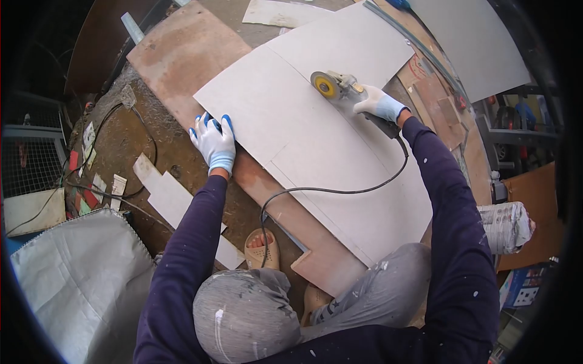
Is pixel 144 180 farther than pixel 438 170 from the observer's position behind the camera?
Yes

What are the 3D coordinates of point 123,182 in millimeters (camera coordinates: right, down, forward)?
(-638, 21, 530)

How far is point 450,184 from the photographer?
233 mm

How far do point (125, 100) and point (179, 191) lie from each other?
0.483 meters

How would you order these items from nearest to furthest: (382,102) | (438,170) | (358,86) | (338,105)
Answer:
(438,170) < (382,102) < (358,86) < (338,105)

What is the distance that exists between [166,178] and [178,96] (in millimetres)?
275

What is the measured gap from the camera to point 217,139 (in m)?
0.418

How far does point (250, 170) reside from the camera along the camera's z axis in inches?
19.21

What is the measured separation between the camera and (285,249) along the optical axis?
614 mm

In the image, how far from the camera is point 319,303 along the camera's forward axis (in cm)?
56.0

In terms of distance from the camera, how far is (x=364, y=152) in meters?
0.532

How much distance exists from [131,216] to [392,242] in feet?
3.236

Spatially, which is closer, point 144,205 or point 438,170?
point 438,170

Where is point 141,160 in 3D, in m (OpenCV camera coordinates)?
(-0.529, -0.060, 0.535)

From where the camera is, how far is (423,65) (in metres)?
0.616

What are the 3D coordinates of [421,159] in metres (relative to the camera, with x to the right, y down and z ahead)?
(0.282, -0.036, 0.308)

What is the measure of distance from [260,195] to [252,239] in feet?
0.604

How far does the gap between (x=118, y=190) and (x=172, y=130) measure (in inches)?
14.25

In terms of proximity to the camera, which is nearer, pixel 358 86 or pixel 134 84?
pixel 358 86

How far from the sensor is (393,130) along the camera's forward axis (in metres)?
0.429

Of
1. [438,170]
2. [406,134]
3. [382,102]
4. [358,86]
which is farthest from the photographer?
[358,86]

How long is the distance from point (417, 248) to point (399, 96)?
64.9 cm

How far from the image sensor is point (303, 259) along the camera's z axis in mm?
524
